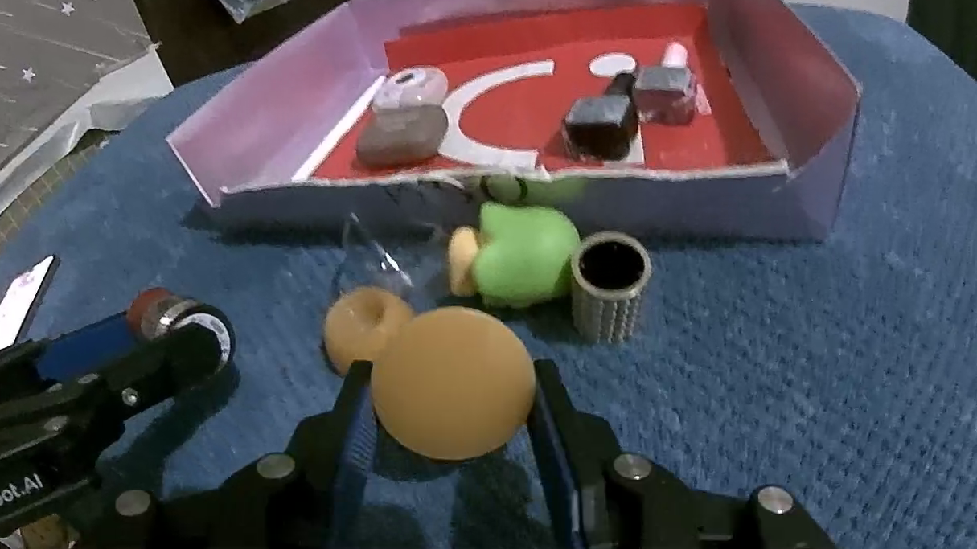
Prompt: Tell me: is the green toy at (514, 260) closer to or farther from the camera than the pink-walled box at (519, 46)?
Response: closer

Prompt: Is the green toy too big across to fit between gripper fingers set to 1 in?
Response: yes

Prompt: With the pink-walled box at (519, 46) as the fixed target, is the green toy moved down or up in the image?
Response: up

